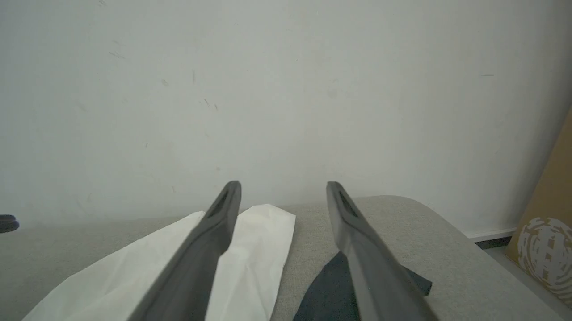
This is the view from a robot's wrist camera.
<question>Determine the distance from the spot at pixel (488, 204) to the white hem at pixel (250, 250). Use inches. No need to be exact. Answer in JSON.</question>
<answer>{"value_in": 29}</answer>
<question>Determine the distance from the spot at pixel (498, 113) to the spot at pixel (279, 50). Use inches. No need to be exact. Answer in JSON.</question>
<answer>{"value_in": 22}</answer>
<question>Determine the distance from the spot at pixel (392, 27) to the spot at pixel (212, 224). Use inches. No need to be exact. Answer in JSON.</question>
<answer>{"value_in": 21}</answer>
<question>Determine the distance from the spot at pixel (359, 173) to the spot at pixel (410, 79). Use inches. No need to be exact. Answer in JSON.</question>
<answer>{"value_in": 10}</answer>
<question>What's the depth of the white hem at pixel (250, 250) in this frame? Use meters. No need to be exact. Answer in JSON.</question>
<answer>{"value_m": 0.32}</answer>
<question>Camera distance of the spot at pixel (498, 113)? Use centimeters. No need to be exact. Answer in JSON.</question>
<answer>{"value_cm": 53}</answer>
